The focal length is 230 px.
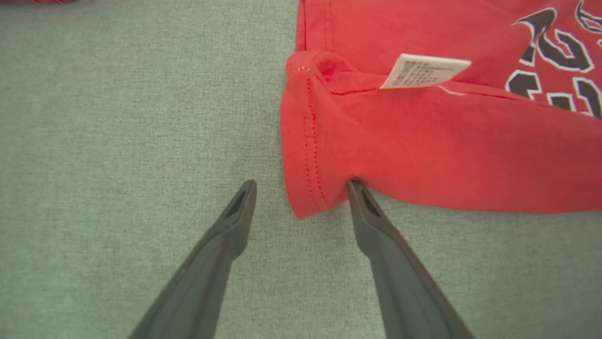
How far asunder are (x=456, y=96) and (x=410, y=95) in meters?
0.023

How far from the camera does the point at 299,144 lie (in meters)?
0.105

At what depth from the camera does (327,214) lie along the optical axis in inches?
4.69

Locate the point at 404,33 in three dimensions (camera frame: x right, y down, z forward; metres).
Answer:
(0.067, -0.083, 0.144)

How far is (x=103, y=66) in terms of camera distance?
136mm

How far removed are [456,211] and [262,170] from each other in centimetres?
10.7

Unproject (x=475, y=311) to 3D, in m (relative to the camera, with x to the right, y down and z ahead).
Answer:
(0.095, 0.081, 0.119)

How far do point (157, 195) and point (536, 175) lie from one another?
19.9cm

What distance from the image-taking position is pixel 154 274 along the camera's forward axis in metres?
0.114

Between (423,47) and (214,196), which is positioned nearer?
(214,196)

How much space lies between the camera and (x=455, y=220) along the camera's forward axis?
0.122m

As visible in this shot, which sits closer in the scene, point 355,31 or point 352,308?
point 352,308

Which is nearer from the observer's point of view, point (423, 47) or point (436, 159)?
point (436, 159)

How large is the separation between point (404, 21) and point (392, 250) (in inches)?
5.81

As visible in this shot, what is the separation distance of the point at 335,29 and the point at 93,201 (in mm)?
170

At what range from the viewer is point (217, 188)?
0.122 m

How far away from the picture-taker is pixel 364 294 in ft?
0.386

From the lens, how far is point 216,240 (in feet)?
0.228

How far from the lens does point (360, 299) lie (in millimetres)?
117

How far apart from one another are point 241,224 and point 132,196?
8.0 centimetres

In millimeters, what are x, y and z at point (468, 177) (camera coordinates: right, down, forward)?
(84, 7, 113)
